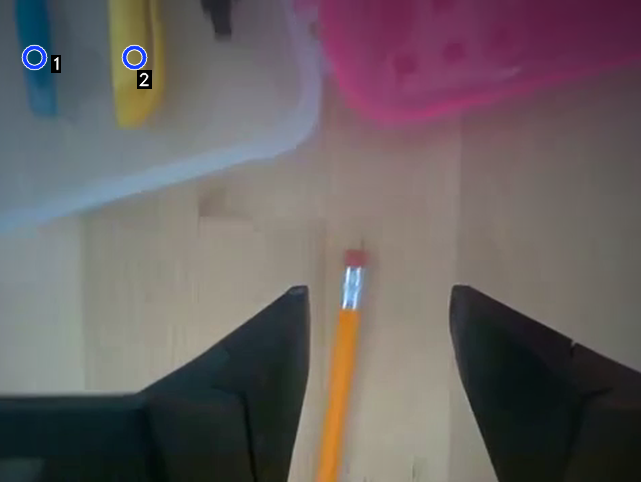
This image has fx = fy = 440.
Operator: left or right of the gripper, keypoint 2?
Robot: In the photo, keypoint 2 is found to the left of the gripper.
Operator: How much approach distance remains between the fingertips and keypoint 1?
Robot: The forward distance from the fingertips along the tool axis to keypoint 1 is 69 mm.
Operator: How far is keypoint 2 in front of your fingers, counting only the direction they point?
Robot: For the fingertips to be even with keypoint 2, the arm must advance 58 mm.
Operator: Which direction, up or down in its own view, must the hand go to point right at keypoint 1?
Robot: To point straight at keypoint 1, the robot's hand shifts in its camera picture up.
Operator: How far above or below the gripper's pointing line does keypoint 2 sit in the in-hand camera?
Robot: According to the wrist camera, keypoint 2 sits relative to the claw's center line at 62 mm up.
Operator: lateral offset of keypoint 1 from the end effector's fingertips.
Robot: Seen from the wrist camera, keypoint 1 is offset from the fingertips by 118 mm left.
